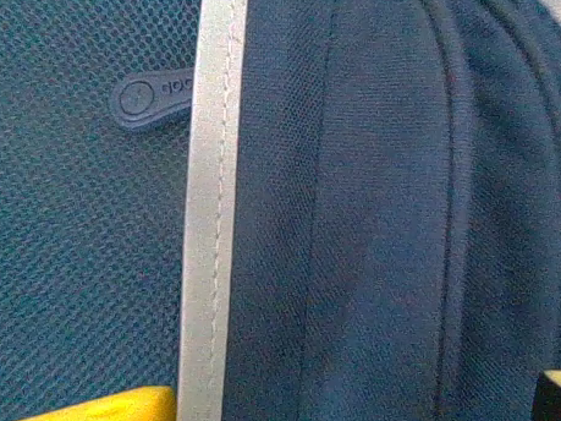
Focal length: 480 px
Could you tell me how far to the left or right the navy fabric at column 378, row 231 is from the fingers? (in meters) Use signs: + is right.
=> +0.005
In this wrist-cam shot, should you move up or down to point straight at the navy fabric at column 378, row 231?
=> up
In the direction the fingers point, how far is the navy fabric at column 378, row 231 ahead of the jaws? (in meters)
=> 0.026
